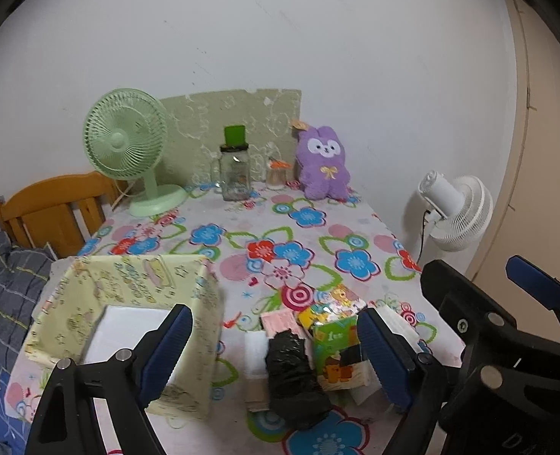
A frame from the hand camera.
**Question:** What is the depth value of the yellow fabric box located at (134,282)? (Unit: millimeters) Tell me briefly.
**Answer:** Along the camera's viewing axis, the yellow fabric box located at (134,282) is 246 mm out.

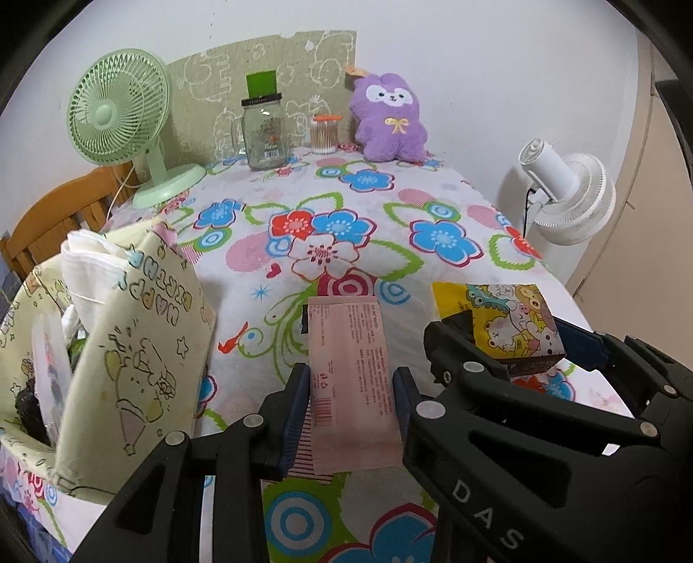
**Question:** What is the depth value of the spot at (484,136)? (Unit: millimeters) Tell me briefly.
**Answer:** Along the camera's viewing axis, the spot at (484,136) is 531 mm out.

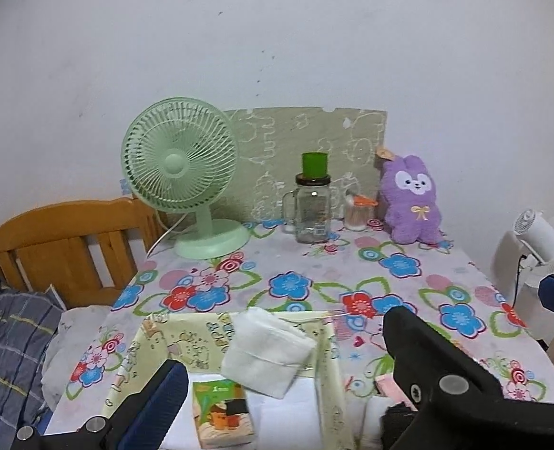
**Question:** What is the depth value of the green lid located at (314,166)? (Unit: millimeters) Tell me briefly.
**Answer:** Along the camera's viewing axis, the green lid located at (314,166) is 574 mm out.

